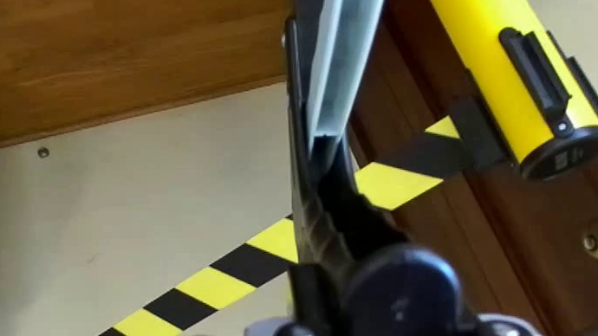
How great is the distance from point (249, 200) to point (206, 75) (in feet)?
1.30

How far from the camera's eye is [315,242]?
0.539 ft

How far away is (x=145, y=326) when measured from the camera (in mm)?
658

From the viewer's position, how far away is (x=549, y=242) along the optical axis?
40.33 inches

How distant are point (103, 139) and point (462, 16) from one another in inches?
60.79

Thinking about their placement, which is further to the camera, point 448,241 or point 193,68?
point 193,68

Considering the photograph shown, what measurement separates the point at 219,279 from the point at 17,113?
1.39m

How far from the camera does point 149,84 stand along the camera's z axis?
1.85 meters

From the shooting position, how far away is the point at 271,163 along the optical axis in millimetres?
1901

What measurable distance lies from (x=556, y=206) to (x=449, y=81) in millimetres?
359

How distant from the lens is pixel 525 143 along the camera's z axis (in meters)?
0.47

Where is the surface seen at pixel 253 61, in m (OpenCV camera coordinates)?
(-0.138, -0.317, 1.922)

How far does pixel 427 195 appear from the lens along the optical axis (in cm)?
142.8

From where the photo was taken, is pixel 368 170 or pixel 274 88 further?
pixel 274 88

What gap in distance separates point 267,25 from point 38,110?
0.69 m

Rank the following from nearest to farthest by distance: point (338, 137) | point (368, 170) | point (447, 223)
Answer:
point (338, 137), point (368, 170), point (447, 223)

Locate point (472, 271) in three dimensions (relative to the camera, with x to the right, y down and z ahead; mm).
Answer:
(350, 211, 1302)

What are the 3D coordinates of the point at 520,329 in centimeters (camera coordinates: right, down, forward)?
(4.5, 3.3, 12.9)

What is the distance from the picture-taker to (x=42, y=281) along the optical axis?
1.64 m

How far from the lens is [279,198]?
183.5 centimetres

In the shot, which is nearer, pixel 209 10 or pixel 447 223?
pixel 447 223

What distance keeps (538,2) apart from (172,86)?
1236 mm

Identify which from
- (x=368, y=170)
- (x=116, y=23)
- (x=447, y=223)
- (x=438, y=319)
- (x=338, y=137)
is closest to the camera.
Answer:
(x=438, y=319)
